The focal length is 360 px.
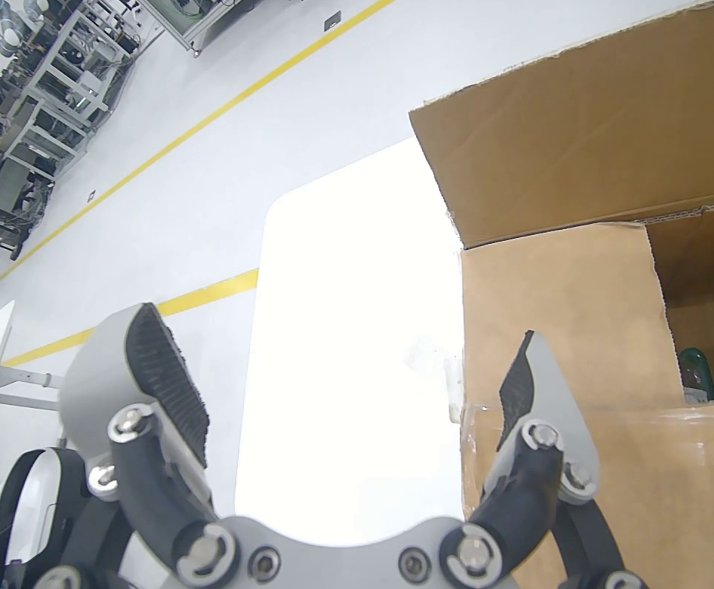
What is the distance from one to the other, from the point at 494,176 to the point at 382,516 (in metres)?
0.374

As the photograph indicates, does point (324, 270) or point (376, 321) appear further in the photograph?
point (324, 270)

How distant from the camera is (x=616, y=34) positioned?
0.554ft

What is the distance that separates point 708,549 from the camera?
0.500ft

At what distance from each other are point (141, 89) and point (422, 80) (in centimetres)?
349.4

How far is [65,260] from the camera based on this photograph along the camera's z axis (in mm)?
3052

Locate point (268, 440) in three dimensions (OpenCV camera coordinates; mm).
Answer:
(-132, 219, 512)

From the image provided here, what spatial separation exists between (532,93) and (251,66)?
2803 mm

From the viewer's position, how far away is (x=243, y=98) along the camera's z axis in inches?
91.83

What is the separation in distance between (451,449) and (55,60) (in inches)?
209.03

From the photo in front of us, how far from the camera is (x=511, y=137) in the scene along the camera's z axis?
21.6 centimetres

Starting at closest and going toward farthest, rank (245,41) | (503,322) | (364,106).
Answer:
(503,322), (364,106), (245,41)

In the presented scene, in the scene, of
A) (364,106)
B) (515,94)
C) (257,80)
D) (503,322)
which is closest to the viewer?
(515,94)

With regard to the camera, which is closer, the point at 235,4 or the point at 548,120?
the point at 548,120

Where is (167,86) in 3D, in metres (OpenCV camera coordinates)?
(-1.733, -1.904, 3.194)

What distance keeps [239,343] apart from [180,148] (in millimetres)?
1815

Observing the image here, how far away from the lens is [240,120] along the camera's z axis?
7.388ft

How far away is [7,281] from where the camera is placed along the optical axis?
12.702 feet

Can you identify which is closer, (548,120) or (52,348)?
(548,120)

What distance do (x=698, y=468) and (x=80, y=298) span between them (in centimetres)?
332.0

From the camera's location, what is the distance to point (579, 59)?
0.180 metres

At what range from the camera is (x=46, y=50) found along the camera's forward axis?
11.447ft

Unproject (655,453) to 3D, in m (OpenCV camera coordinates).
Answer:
(0.159, 0.084, 0.179)
